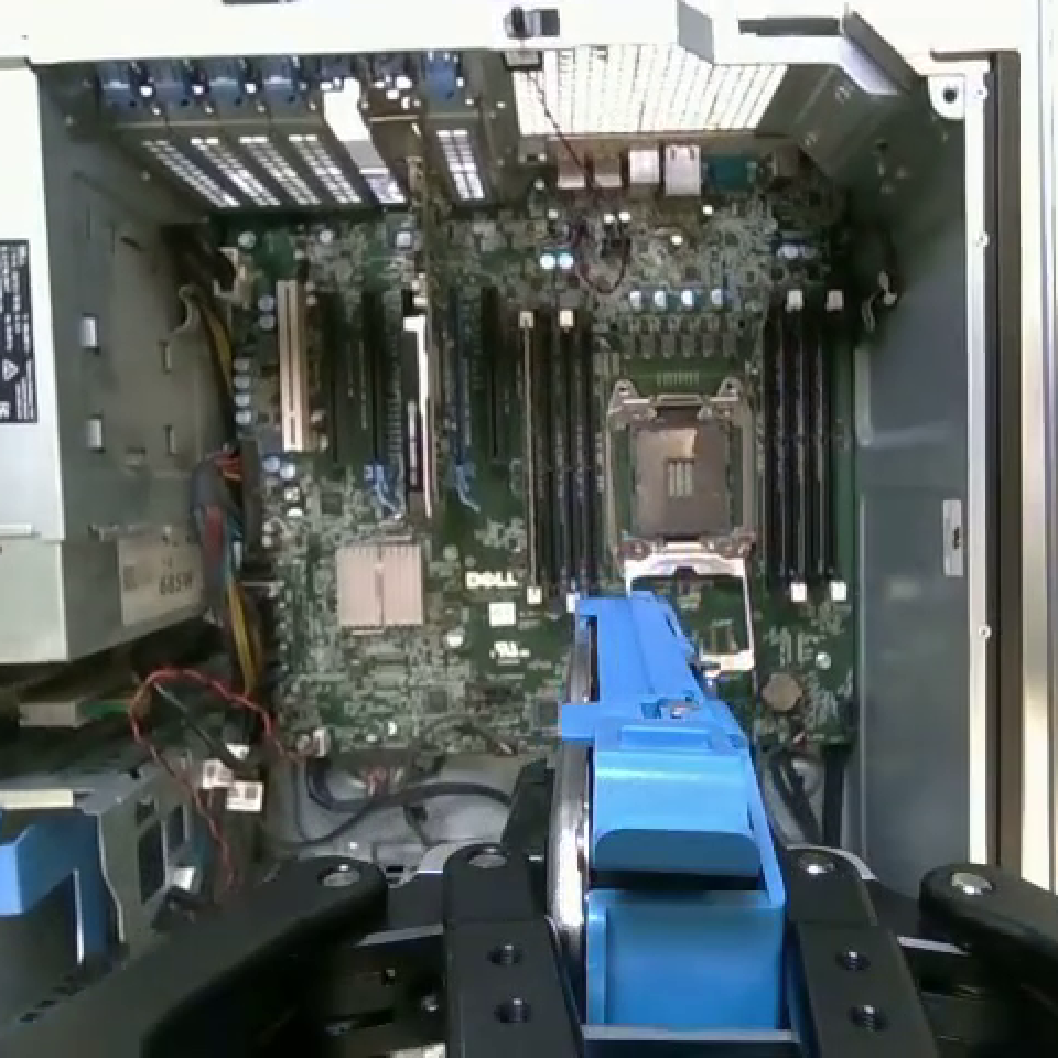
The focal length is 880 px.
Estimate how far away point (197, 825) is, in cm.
40.8
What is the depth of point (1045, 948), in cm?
9.8
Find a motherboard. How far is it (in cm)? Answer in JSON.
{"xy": [549, 397], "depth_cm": 45.4}
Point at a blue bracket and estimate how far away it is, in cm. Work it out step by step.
Position in the image: (682, 957)
Edges: (591, 821), (760, 805)
Apparent size = sqrt((760 - 591)^2 + (821 - 805)^2) = 170 px
True size: about 2.1 cm
Depth = focal length * true size / apparent size = 880 * 2.1 / 170 = 10.9 cm
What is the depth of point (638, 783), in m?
0.11
